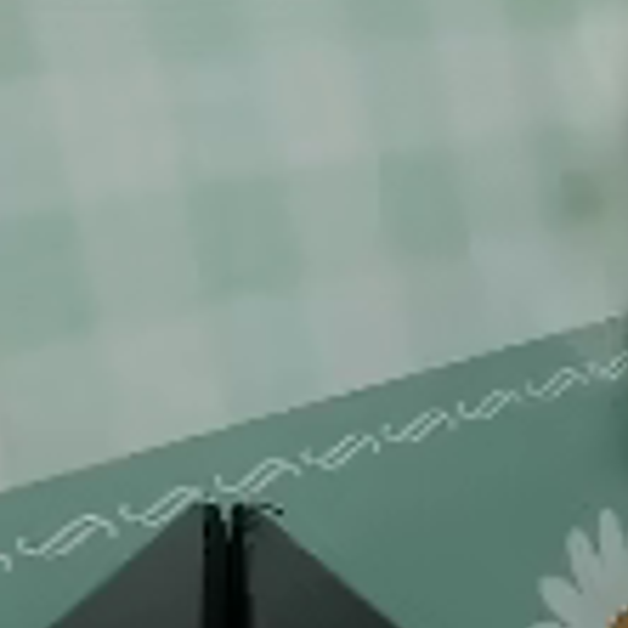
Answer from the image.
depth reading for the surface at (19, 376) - 38.8 cm
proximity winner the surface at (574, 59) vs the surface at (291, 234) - the surface at (291, 234)
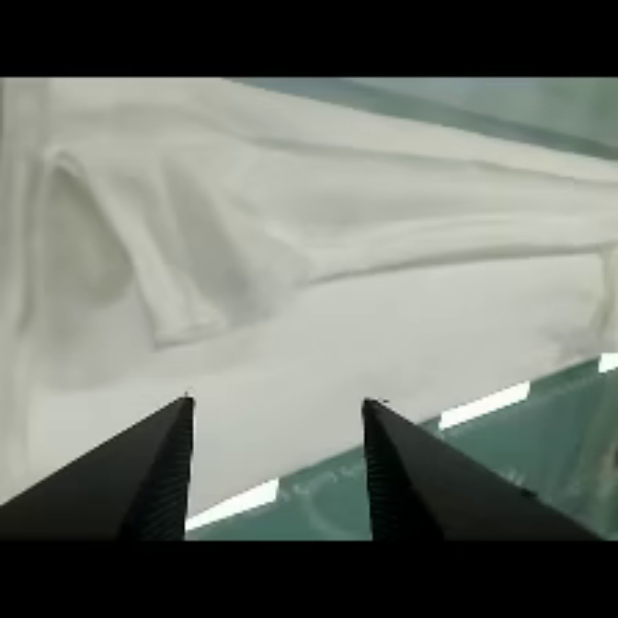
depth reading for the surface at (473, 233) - 35.8 cm
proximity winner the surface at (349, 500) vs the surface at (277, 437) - the surface at (277, 437)
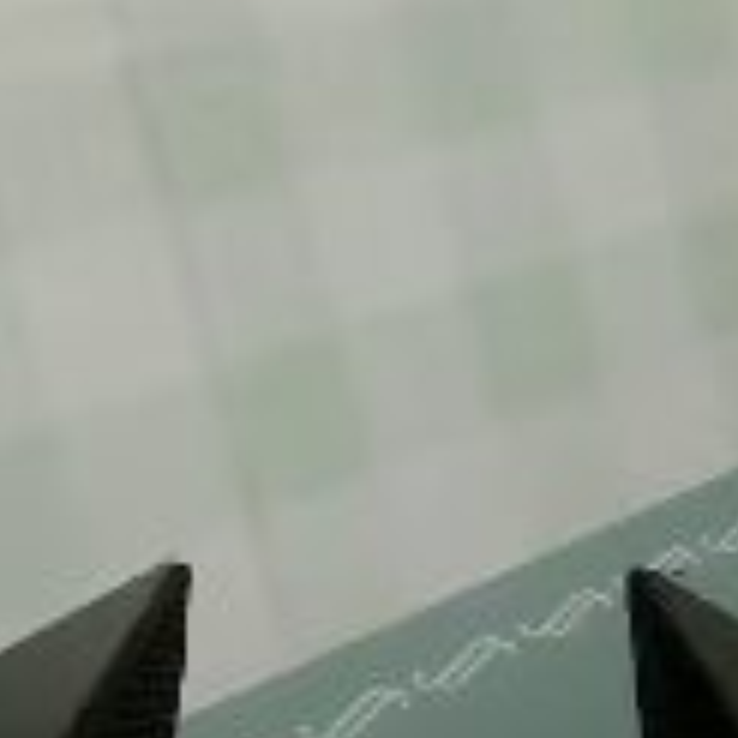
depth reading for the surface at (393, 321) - 37.9 cm
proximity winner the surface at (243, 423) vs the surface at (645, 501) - the surface at (243, 423)
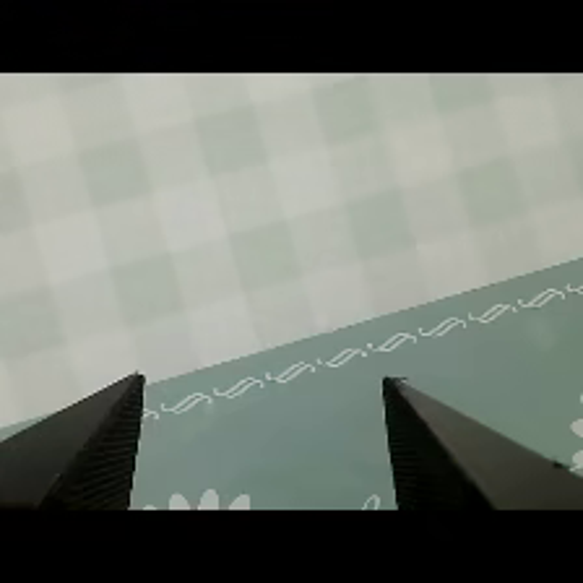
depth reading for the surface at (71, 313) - 39.2 cm
